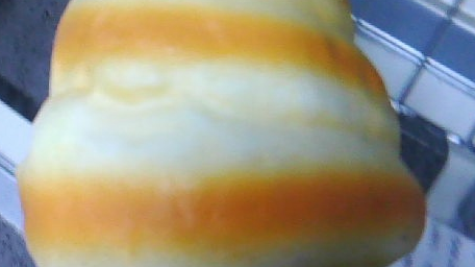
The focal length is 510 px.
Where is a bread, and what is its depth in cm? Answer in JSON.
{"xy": [220, 194], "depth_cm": 7.5}
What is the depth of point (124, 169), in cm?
7.5
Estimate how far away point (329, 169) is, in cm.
8.1
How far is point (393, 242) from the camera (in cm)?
8.7
